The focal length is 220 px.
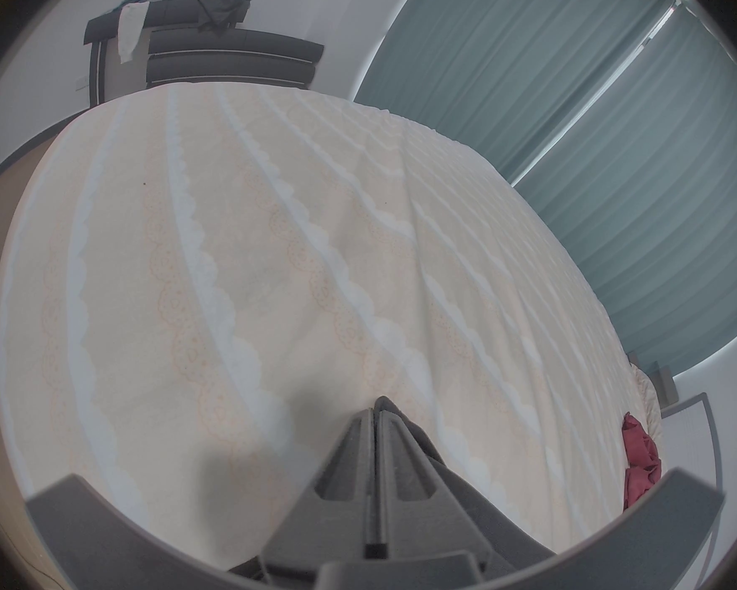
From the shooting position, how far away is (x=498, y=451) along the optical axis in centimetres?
12.1

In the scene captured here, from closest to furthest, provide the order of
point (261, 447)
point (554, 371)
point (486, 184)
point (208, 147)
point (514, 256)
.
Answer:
1. point (261, 447)
2. point (208, 147)
3. point (554, 371)
4. point (514, 256)
5. point (486, 184)

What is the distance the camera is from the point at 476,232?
29.3 centimetres

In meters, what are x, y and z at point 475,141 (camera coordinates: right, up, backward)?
(0.701, 1.026, -1.174)

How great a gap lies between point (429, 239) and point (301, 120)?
26.7 cm

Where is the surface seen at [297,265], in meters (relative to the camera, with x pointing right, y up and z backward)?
(-0.044, 0.018, -0.132)

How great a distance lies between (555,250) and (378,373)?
856mm

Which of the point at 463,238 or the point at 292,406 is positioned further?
the point at 463,238

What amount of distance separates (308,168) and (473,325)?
21.8 centimetres

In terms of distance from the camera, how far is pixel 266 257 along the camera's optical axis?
0.125 m

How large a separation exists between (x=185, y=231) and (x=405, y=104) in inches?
76.95

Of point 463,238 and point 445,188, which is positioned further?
point 445,188

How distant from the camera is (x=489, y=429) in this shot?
0.128 metres

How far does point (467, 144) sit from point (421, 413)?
5.509 ft

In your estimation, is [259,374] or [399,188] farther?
[399,188]

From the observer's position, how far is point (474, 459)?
0.111m

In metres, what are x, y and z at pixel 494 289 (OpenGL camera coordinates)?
(0.144, 0.007, -0.228)

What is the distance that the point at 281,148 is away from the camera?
20.0 centimetres

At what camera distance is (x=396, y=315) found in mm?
143

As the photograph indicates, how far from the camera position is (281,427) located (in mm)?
83

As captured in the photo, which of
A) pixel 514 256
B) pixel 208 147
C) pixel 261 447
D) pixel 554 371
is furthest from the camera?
pixel 514 256

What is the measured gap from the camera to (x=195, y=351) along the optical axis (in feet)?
0.272

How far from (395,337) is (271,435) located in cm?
8.8
